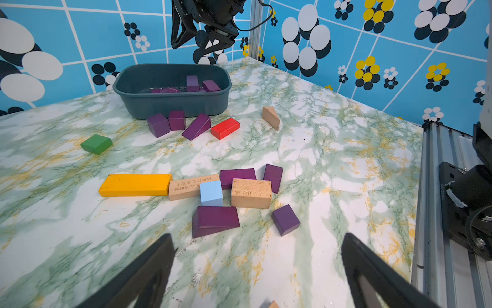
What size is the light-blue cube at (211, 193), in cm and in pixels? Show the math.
True size ~ 3.0 cm
Edge pixels: (200, 194), (222, 193)
Size in pixels = sqrt((222 - 200)**2 + (194 - 193)**2) = 22 px
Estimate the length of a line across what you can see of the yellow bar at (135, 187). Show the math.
True size ~ 3.2 cm
Edge pixels: (135, 174), (136, 196)
Size in pixels = sqrt((136 - 135)**2 + (196 - 174)**2) = 22 px
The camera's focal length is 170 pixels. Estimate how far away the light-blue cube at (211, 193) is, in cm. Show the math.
Depth = focal length * true size / size in pixels = 170 * 3.0 / 22 = 23.2 cm
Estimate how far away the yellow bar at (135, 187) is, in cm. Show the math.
Depth = focal length * true size / size in pixels = 170 * 3.2 / 22 = 24.7 cm
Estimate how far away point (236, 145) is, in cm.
36.7
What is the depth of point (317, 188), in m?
0.31
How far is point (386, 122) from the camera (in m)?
0.52
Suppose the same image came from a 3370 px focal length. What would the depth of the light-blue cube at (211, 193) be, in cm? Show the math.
Depth = focal length * true size / size in pixels = 3370 * 3.0 / 22 = 459.5 cm
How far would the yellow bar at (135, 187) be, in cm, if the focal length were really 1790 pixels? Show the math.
Depth = focal length * true size / size in pixels = 1790 * 3.2 / 22 = 260.4 cm
